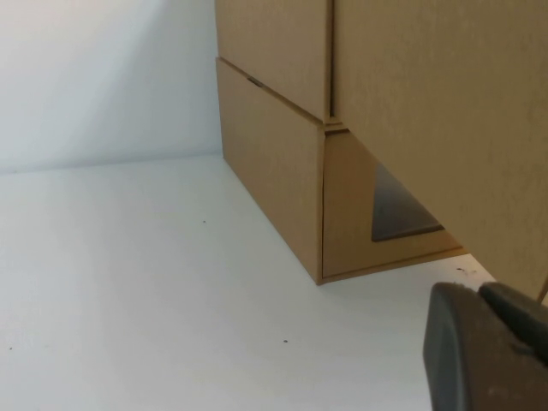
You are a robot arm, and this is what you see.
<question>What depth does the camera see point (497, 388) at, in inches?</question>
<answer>Looks like 3.0 inches.</answer>
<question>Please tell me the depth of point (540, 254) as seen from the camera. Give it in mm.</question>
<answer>Close to 203 millimetres.</answer>
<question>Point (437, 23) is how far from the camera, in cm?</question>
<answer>Point (437, 23) sits about 24.3 centimetres away.</answer>
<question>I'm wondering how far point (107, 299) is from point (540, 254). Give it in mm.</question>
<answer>About 339 millimetres, straight-line.</answer>
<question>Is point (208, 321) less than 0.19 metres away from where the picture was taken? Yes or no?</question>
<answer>no</answer>
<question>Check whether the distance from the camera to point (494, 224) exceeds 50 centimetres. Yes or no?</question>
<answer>no</answer>
